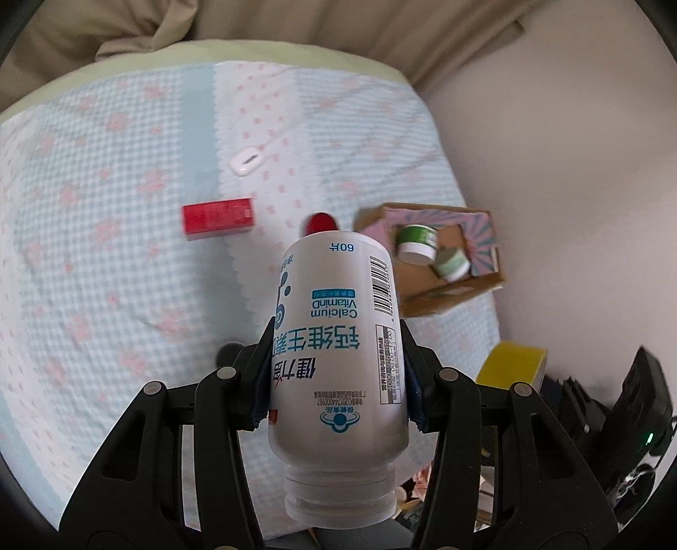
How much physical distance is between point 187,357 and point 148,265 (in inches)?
5.63

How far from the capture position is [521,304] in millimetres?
695

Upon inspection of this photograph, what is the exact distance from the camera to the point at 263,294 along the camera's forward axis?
0.376 m

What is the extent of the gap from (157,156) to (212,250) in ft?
0.625

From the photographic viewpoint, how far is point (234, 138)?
0.390 meters

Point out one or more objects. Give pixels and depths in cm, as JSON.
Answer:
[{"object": "white bottle", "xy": [339, 350], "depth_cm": 7.9}]

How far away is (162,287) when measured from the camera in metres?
0.307

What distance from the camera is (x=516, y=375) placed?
0.143m

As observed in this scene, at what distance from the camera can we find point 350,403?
0.071 metres

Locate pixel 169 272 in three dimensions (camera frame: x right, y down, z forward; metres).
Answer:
(-0.241, 0.016, 0.315)

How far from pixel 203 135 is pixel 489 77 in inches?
32.70

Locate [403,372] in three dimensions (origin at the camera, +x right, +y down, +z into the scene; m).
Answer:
(0.023, 0.040, 0.087)

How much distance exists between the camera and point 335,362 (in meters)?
0.077

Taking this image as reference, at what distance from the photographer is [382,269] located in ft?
0.335

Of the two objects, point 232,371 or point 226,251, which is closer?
point 232,371

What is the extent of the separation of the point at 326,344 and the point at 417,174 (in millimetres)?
569

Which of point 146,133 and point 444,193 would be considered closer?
point 146,133

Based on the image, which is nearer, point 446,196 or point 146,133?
point 146,133
